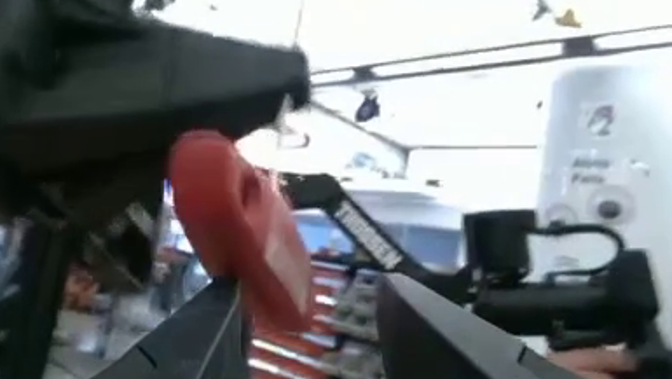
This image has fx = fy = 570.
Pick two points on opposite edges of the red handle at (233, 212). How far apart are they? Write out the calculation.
Physical size ≈ 4.8 cm
Endpoints: (186, 133), (304, 331)
Apparent size = √((304 - 186)² + (331 - 133)²) = 230 px
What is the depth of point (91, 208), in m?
0.168
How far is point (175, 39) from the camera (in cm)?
15.5
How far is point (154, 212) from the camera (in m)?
0.245
